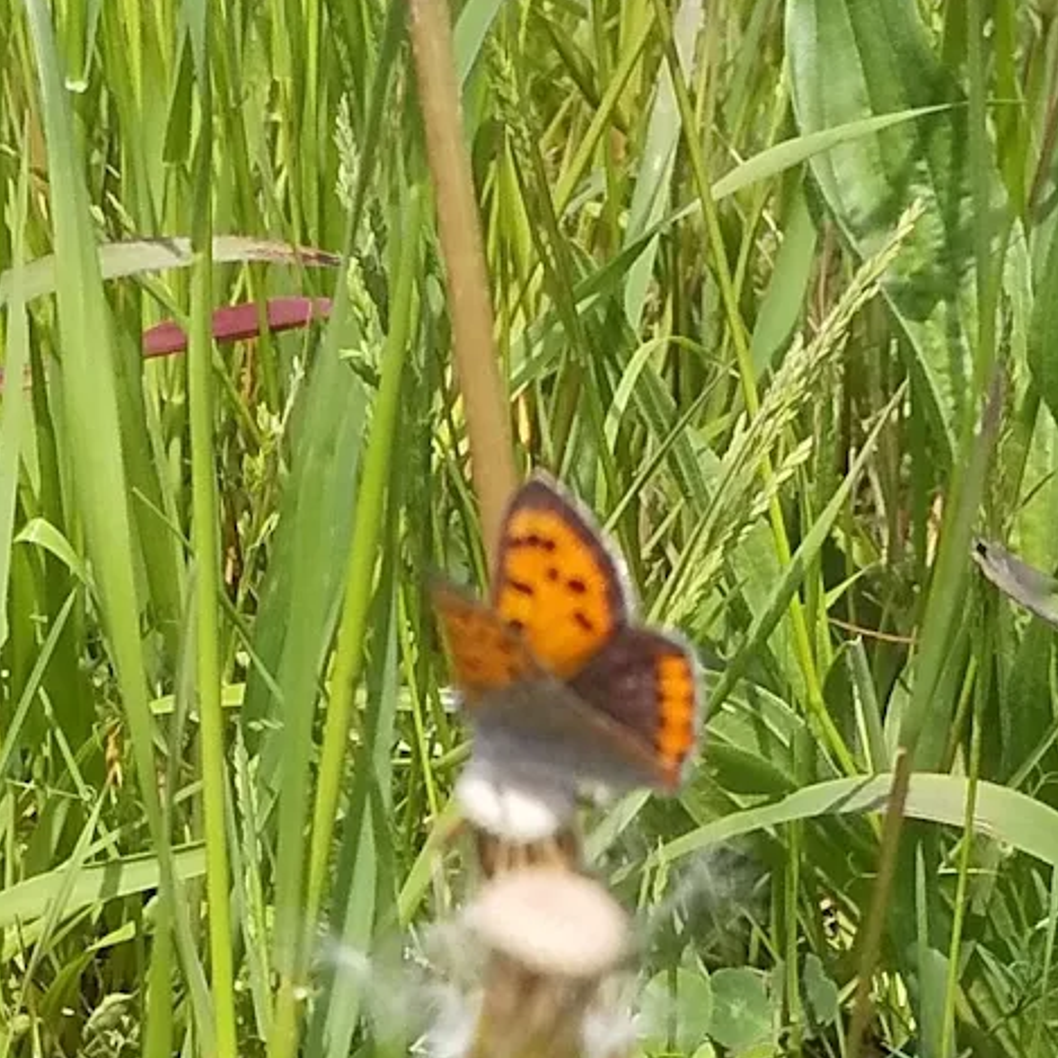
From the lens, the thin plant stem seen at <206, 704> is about 29.5 centimetres away.
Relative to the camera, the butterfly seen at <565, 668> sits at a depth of 22.1 centimetres.
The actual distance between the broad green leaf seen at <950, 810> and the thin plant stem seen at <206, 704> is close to 13.3 centimetres.
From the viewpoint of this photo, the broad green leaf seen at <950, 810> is 40.0 centimetres away.
